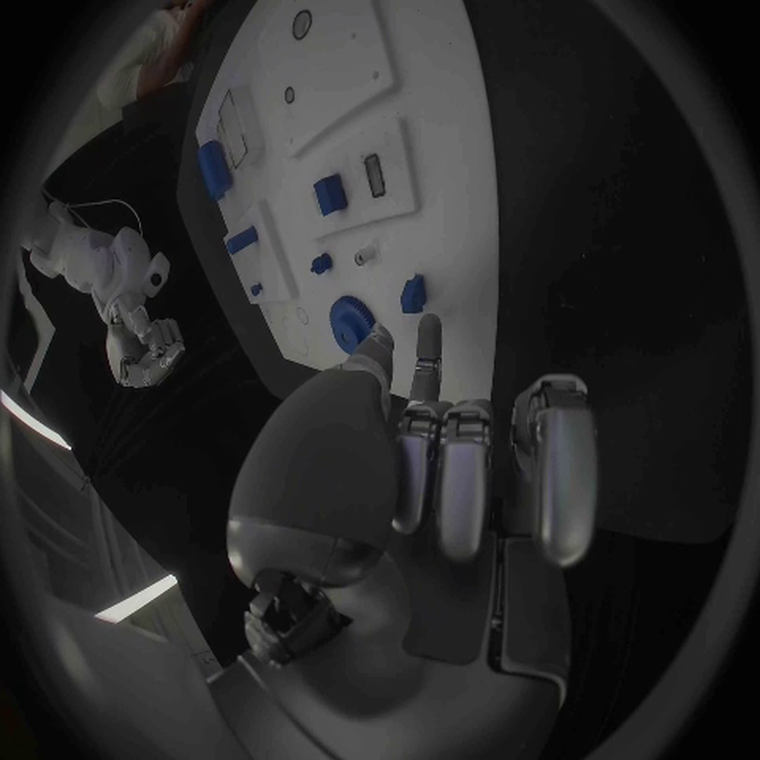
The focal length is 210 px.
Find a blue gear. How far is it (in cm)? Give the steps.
Pixel: (352, 320)
Opposite edges: (334, 336), (364, 306)
Apparent span = sqrt((364 - 334)**2 + (336 - 306)**2) = 42 px
Actual span ~ 4.4 cm
Depth = focal length * actual span / apparent span = 210 * 4.4 / 42 = 22.0 cm
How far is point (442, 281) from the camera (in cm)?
15.3
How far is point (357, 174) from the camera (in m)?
0.127
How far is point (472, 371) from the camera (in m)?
0.183
